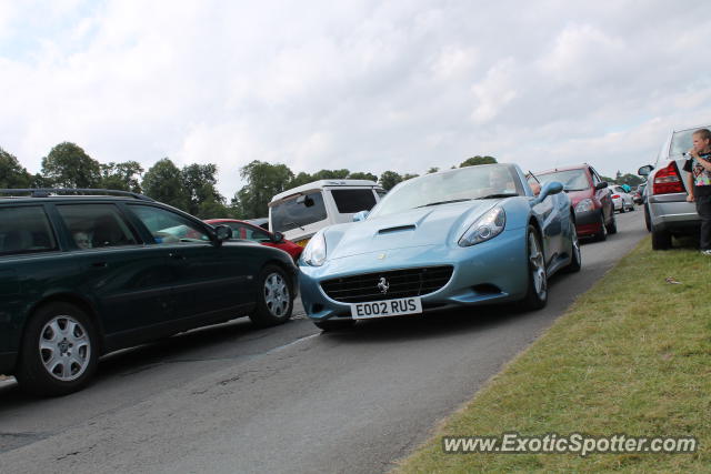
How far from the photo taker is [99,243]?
5906 mm

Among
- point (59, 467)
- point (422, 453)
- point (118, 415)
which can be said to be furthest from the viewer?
point (118, 415)

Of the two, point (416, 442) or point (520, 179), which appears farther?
point (520, 179)

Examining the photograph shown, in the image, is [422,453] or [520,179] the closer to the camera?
[422,453]

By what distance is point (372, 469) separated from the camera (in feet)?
9.66

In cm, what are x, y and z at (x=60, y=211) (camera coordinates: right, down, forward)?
(-238, -21, 574)

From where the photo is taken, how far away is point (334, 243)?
648 centimetres

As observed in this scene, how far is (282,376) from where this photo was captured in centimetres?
499

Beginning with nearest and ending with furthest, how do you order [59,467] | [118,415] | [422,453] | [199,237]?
[422,453], [59,467], [118,415], [199,237]

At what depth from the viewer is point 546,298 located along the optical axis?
6441 mm

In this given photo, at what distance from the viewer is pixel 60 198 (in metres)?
5.85

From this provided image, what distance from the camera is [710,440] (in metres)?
2.54

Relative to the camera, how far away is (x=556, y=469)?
256 cm

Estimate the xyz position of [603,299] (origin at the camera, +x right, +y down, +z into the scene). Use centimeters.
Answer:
(205, 51, 586)

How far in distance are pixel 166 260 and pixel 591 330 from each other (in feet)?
12.2

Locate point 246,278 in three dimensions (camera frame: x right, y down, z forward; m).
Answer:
(-1.14, 0.43, 7.42)

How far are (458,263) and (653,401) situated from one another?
8.69ft

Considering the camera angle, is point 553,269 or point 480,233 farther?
point 553,269

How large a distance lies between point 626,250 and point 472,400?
812 centimetres

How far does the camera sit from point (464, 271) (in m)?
5.60

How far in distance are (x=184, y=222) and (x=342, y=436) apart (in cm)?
417

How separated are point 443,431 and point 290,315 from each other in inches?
202

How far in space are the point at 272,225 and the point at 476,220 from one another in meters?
9.31
